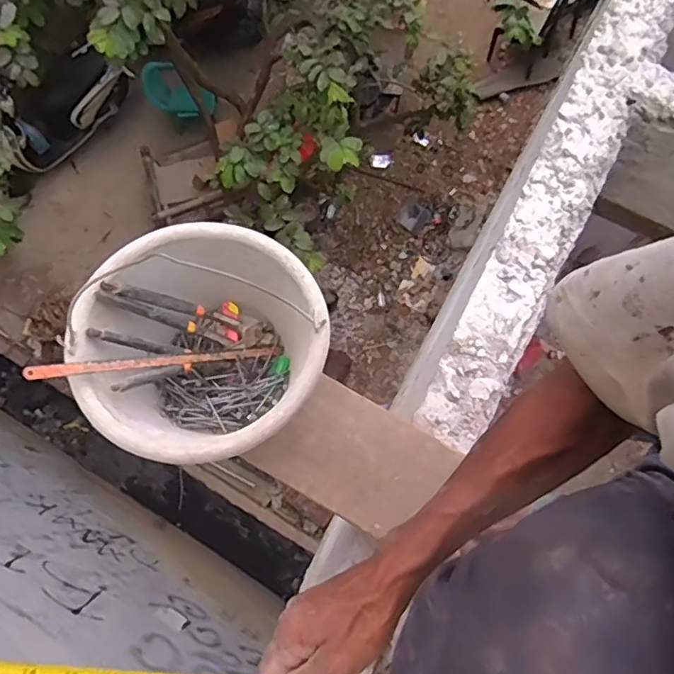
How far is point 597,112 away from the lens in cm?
93.3

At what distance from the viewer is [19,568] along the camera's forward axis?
245.4cm

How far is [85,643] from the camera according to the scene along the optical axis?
219.6 centimetres

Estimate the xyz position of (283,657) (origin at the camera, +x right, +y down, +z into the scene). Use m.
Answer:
(-0.040, 0.242, 0.433)

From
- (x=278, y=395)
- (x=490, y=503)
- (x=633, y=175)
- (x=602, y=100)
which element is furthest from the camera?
(x=633, y=175)

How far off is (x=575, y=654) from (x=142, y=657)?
2.538 m

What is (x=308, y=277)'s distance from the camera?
24.00 inches

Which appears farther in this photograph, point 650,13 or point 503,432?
point 650,13

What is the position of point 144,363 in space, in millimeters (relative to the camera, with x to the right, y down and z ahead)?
(-204, 28, 608)

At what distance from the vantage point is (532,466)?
412 millimetres

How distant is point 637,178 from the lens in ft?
3.534

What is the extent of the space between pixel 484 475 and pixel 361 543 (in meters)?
0.383

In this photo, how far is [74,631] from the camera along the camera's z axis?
2.228 m

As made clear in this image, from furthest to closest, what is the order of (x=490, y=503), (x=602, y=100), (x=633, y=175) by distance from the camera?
1. (x=633, y=175)
2. (x=602, y=100)
3. (x=490, y=503)

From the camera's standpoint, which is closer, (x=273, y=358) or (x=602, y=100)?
(x=273, y=358)

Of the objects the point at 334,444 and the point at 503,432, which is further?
the point at 334,444

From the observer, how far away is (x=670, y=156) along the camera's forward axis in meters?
0.995

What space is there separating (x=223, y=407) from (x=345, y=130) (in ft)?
7.325

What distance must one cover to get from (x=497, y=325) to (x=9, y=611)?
2.155 m

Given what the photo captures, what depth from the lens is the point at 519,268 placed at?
0.866 m

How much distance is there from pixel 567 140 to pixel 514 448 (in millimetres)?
688

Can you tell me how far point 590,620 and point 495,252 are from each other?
65.2 cm

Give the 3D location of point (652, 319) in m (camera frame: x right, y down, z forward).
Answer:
(0.161, -0.009, 0.285)
